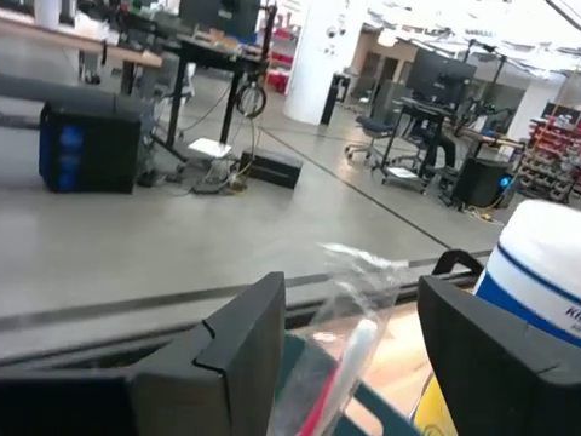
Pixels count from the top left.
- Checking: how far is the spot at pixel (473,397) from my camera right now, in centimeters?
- Estimated at 7.4cm.
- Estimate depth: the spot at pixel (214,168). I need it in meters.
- Approximately 3.005m.
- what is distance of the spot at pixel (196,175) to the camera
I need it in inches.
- Somewhere near 118.0in.
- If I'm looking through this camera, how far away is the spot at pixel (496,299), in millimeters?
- Roughly 228mm from the viewpoint.
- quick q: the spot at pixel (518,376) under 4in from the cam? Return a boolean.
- true
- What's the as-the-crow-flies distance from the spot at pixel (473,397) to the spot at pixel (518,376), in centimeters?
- roughly 1.7cm
